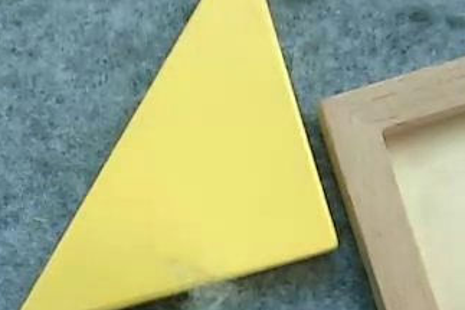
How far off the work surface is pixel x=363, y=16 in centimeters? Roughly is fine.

~0 cm.

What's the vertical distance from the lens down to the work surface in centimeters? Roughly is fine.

~14 cm.

